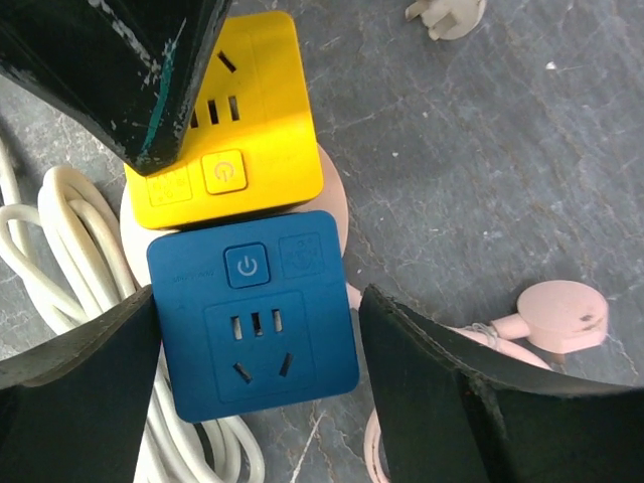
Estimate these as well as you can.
Should I tell a person facing the camera to turn to their left from the pink plug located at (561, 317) to find the yellow plug cube located at (245, 170)? Answer: no
If the picture loses rows of pixels from its bottom, does the pink plug outlast the yellow plug cube located at (245, 170)? Answer: no
After rotating the image a quarter turn to the right, would the pink plug sit below or above the yellow plug cube located at (245, 170)? Answer: below
Were the photo printed and hung upside down on a wall, which of the yellow plug cube located at (245, 170) or the pink plug would be seen nearer the ceiling? Answer: the pink plug
